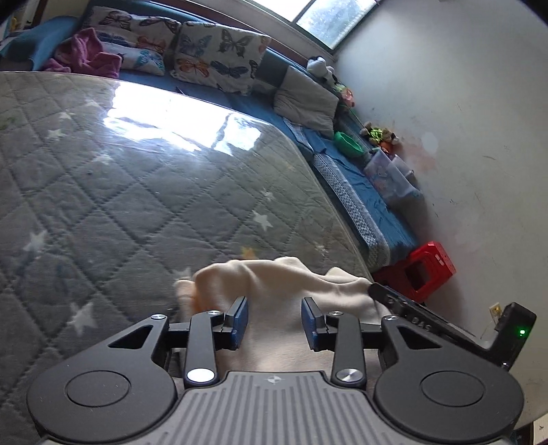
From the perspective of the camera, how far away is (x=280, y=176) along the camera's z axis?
15.58 inches

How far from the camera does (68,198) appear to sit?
0.17 m

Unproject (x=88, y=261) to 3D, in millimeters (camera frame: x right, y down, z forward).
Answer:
(-141, 17, 152)

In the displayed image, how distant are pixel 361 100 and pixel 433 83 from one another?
0.78 m

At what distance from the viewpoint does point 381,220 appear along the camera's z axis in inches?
58.44

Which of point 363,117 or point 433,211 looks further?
point 363,117

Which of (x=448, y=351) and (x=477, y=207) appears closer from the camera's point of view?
(x=448, y=351)

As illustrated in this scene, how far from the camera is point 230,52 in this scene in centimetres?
129.8

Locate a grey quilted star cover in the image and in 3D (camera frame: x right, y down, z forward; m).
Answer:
(137, 188), at (-0.136, -0.050, 0.220)

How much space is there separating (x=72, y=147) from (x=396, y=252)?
4.998 ft

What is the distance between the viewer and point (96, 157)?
8.15 inches

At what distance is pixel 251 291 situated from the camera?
0.19 m

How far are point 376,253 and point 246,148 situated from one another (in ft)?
3.67

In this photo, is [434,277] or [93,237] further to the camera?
[434,277]

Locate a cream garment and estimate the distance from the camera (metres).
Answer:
[274, 277], 0.207 metres

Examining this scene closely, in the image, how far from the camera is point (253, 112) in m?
1.44

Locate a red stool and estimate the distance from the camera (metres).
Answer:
(428, 270), 1.411 metres

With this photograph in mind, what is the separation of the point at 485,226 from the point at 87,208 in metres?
2.02

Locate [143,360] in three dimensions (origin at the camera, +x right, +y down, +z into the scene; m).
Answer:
(-0.040, 0.037, 0.062)

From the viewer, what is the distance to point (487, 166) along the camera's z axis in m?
1.30
